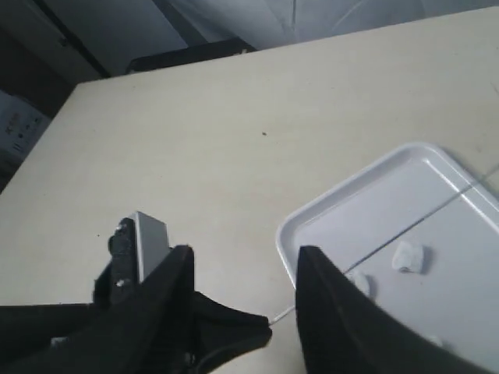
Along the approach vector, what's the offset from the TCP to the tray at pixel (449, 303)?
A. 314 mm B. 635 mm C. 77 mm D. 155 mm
D
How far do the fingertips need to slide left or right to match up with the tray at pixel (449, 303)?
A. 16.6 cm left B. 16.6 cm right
B
